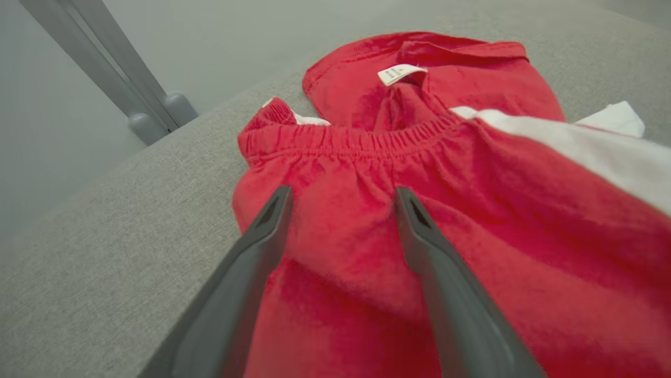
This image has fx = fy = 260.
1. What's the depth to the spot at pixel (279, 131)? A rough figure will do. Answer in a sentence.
The camera is separated from the spot at pixel (279, 131) by 147 mm.
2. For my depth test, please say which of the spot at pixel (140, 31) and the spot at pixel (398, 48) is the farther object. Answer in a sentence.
Looking at the spot at pixel (140, 31) and the spot at pixel (398, 48), the one further back is the spot at pixel (140, 31).
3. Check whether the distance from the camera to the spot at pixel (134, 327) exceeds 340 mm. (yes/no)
no
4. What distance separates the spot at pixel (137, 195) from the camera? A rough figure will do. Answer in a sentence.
From the lens, the spot at pixel (137, 195) is about 197 mm away.
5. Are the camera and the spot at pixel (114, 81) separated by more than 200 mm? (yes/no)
yes
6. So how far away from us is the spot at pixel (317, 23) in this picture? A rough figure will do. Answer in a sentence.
In camera coordinates, the spot at pixel (317, 23) has a depth of 571 mm.
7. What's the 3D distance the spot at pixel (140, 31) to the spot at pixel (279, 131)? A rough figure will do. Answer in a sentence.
The spot at pixel (140, 31) and the spot at pixel (279, 131) are 398 mm apart.
